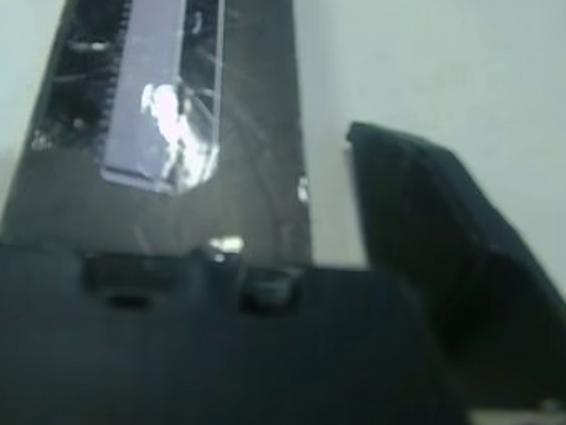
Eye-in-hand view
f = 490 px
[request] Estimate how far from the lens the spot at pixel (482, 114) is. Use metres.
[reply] 0.141 m
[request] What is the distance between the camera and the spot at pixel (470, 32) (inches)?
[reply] 6.1 in
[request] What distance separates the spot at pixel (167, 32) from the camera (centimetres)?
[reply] 10.3 cm
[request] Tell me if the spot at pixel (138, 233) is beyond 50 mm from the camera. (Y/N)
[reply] Y
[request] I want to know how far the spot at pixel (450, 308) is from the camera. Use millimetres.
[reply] 85 mm
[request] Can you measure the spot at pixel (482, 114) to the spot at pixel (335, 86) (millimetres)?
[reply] 37 mm
